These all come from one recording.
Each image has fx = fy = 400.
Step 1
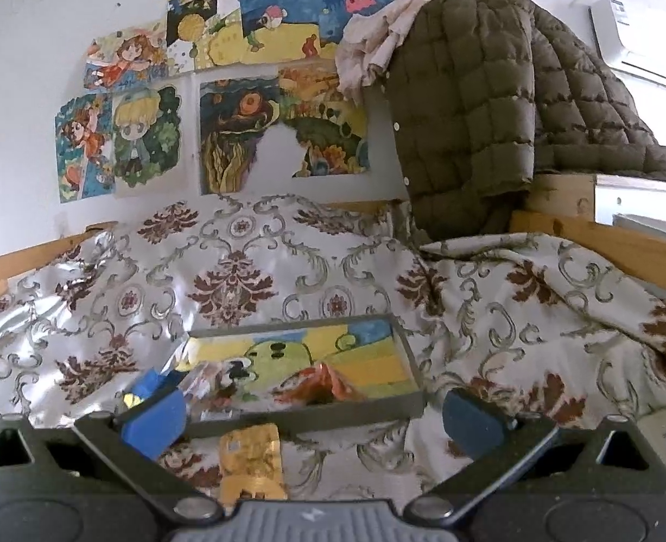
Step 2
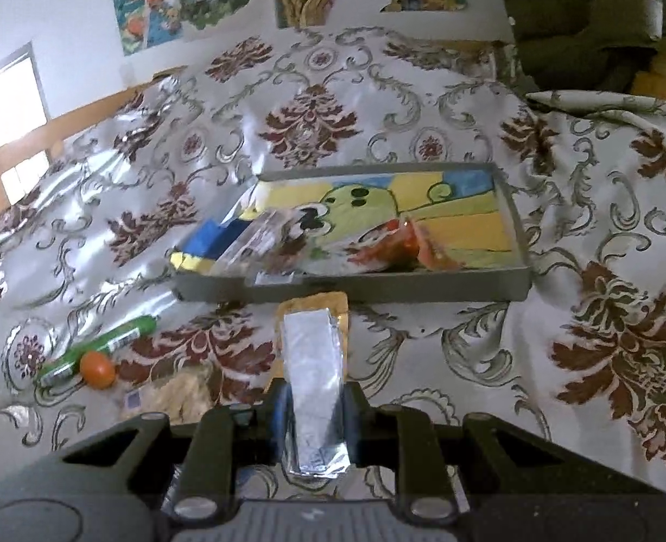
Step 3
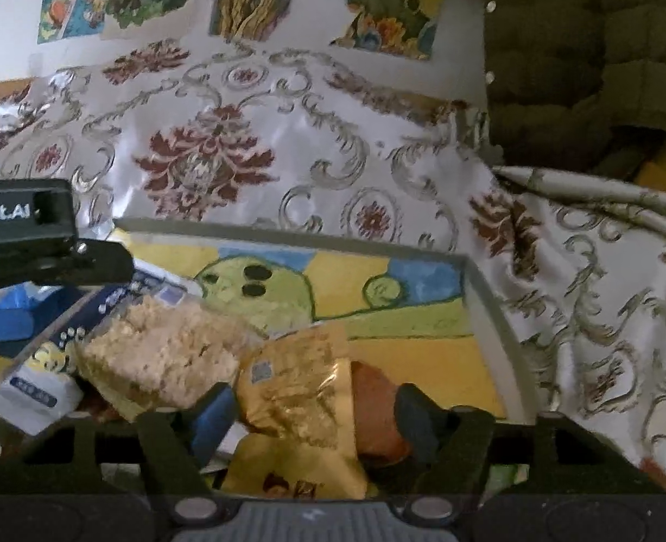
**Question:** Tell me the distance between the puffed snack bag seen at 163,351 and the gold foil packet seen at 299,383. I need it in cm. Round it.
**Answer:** 7 cm.

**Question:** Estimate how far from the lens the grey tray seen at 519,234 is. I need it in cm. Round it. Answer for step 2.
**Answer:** 36 cm.

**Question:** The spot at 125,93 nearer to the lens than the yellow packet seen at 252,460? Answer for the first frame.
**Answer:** No.

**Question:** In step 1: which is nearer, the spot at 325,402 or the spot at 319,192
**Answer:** The spot at 325,402.

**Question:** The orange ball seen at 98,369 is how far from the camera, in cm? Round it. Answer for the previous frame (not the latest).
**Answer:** 30 cm.

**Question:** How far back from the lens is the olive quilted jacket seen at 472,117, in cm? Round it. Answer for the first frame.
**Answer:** 73 cm.

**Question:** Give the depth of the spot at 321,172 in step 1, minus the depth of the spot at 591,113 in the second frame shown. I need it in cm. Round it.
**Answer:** 72 cm.

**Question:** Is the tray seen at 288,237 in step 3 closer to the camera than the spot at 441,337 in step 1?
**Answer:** Yes.

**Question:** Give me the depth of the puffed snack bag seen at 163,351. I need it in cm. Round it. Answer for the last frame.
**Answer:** 19 cm.

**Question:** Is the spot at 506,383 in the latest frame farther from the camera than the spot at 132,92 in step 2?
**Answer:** No.

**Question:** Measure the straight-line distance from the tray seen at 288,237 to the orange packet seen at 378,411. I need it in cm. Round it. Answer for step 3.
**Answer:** 22 cm.

